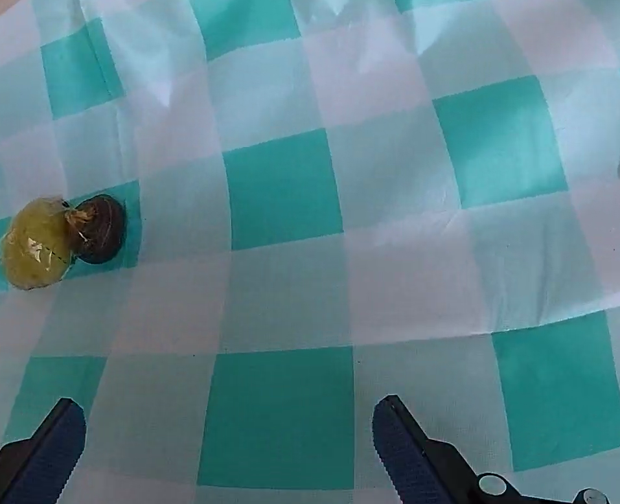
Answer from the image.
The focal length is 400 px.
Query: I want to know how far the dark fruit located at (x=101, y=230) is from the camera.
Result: 20.0 cm.
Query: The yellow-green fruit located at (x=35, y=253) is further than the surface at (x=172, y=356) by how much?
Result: 3.4 cm.
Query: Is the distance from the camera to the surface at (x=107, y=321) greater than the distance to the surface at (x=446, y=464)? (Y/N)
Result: Y.
